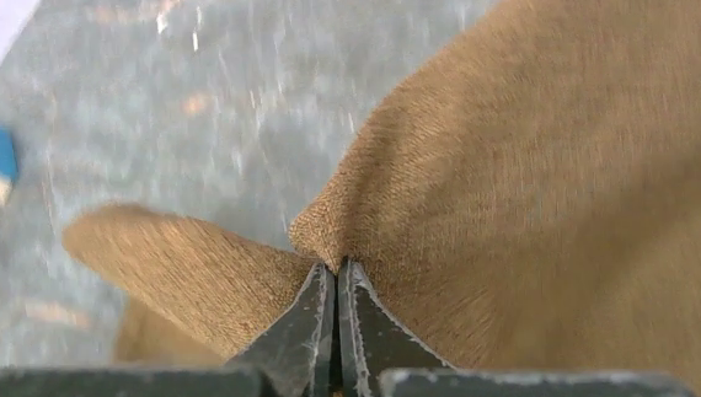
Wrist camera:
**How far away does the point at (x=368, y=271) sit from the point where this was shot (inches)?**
Estimated at 5.8 inches.

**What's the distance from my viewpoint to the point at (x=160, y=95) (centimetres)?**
39.7 centimetres.

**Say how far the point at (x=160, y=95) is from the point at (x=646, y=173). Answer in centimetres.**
Around 32.6 centimetres, point to point.

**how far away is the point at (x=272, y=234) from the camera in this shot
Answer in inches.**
It's about 12.4 inches away.

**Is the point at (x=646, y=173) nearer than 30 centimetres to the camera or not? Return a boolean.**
True

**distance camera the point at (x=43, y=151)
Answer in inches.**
It's roughly 17.0 inches from the lens.

